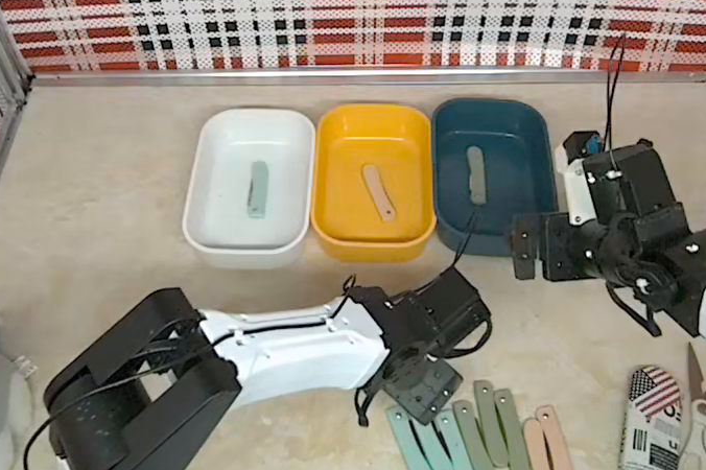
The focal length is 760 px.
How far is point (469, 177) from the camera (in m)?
1.100
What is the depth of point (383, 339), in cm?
62.9
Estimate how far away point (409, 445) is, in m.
0.860
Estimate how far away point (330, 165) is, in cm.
111.5
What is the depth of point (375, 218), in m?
1.058
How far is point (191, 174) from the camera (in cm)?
103.8
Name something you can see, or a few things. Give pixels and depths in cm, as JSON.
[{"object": "sage knife", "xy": [489, 426], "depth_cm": 87.1}, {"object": "sage knife", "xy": [471, 438], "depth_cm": 86.2}]
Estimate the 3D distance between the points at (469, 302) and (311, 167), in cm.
38.1
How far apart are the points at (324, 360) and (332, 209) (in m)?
0.478
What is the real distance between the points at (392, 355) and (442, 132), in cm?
51.6
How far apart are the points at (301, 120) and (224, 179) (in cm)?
14.1
